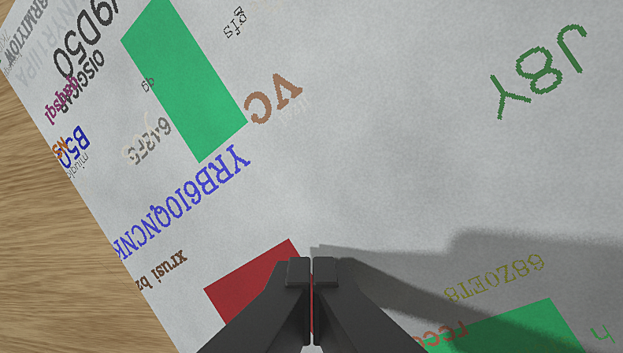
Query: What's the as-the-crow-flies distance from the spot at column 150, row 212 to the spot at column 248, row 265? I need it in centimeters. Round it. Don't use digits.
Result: Five centimetres
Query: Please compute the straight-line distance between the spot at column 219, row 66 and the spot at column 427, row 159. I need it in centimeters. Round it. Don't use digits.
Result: Seven centimetres
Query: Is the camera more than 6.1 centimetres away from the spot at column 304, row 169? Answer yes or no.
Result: Yes
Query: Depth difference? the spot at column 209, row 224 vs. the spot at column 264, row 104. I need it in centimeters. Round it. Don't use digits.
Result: Two centimetres
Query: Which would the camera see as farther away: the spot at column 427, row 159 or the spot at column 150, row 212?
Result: The spot at column 150, row 212
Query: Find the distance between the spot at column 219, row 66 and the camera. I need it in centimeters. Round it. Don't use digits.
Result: Twelve centimetres
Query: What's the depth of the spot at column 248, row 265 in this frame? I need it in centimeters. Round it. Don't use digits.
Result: Thirteen centimetres
